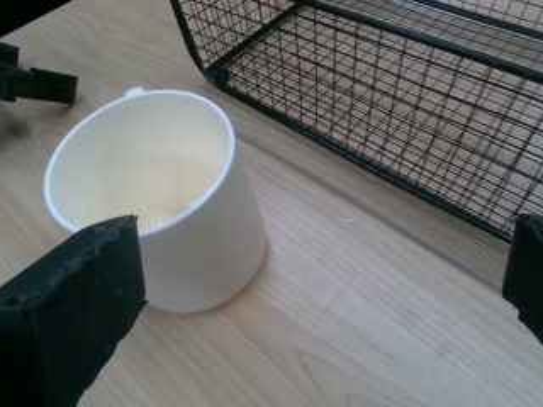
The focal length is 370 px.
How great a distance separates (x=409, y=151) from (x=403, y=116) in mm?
35

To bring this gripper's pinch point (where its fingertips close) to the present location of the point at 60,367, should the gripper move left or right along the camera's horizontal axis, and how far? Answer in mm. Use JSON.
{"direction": "left", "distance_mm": 49}

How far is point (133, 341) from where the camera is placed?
0.676 ft

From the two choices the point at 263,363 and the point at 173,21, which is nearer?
the point at 263,363

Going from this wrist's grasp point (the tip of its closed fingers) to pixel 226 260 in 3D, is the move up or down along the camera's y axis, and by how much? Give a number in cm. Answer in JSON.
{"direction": "down", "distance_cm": 2.1}

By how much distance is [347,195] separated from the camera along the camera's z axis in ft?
0.785

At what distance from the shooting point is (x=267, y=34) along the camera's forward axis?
0.347 meters

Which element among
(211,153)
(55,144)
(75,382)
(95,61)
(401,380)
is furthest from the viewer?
(95,61)

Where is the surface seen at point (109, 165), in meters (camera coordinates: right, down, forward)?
(-0.082, -0.019, 0.191)

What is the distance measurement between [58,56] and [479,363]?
435 mm

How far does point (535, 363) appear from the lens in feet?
0.562

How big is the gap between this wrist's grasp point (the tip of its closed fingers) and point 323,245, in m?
0.113

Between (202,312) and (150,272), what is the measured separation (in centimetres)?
6.1

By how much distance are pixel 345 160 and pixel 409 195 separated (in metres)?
0.051

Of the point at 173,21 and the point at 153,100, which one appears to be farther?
the point at 173,21

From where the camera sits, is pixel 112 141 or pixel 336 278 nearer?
pixel 112 141

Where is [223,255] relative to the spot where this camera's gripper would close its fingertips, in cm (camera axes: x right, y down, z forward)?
(-3.7, 1.8, 6.2)

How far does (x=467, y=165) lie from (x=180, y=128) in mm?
183

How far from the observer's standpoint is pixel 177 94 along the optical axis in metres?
0.178

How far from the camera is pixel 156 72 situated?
34.0cm

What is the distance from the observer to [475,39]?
30.7 centimetres

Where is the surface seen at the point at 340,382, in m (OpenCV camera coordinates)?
(0.034, 0.088, 0.180)

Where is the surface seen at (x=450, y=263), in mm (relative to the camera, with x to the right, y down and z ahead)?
(102, 34, 204)

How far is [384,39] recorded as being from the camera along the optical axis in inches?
12.70

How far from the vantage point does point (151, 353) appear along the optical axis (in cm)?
20.1

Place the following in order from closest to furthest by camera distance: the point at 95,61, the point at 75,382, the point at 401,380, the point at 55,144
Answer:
the point at 75,382, the point at 401,380, the point at 55,144, the point at 95,61

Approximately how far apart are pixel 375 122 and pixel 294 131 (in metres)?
0.061
